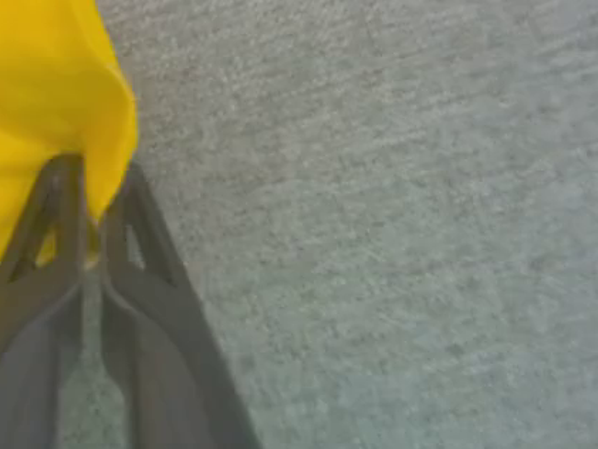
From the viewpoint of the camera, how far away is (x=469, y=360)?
0.337ft

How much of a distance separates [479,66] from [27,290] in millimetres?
61

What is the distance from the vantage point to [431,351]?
0.102 meters

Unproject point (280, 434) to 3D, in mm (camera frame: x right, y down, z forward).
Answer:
(-3, 27, 100)

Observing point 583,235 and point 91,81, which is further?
point 583,235

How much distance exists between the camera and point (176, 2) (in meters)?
0.086

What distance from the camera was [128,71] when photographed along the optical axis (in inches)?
3.40

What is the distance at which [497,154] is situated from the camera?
0.322 feet

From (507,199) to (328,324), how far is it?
2.7cm

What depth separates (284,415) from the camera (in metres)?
0.100

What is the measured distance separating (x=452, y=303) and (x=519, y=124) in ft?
0.078

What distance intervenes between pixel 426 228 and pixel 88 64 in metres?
0.047

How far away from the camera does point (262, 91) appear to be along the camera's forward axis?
0.090 meters

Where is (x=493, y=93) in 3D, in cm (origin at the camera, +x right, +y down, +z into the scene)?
(2.3, -1.6, 9.6)

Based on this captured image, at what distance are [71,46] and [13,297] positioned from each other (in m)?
0.031

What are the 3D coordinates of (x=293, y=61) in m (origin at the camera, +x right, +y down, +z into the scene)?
(0.000, -0.020, 0.090)

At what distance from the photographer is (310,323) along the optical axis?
0.322 feet

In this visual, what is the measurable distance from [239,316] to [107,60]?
0.123 feet

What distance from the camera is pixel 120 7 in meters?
0.085
